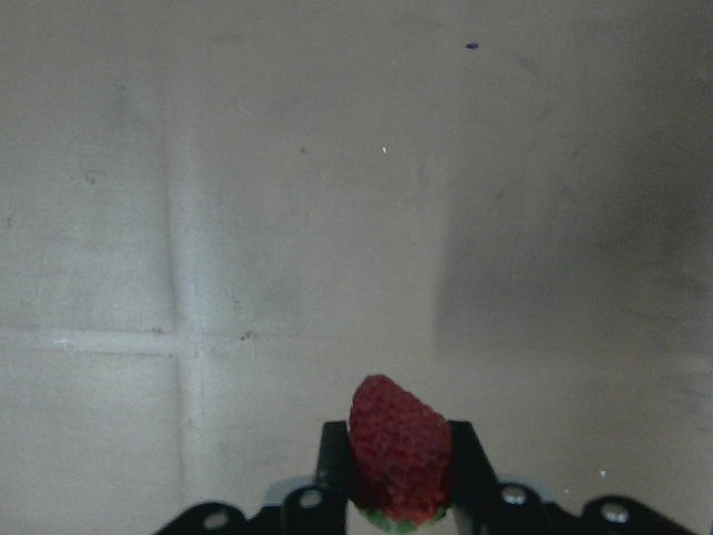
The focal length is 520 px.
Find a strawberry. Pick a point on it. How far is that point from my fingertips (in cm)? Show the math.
Where the fingertips would meet: at (397, 455), depth ≈ 16.0 cm
Strawberry: at (399, 437), depth ≈ 13.4 cm
Ahead = object depth − fingertip depth = 13.4 − 16.0 = -2.6 cm
Right of the fingertips ≈ -0.1 cm
Down from the fingertips ≈ -1.4 cm
Total distance = √(ahead² + right² + down²) = √((-2.6)² + (-0.1)² + (-1.4)²) = 3.0 cm
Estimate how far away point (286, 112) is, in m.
0.192
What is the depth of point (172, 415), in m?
0.221
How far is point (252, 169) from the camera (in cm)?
19.7
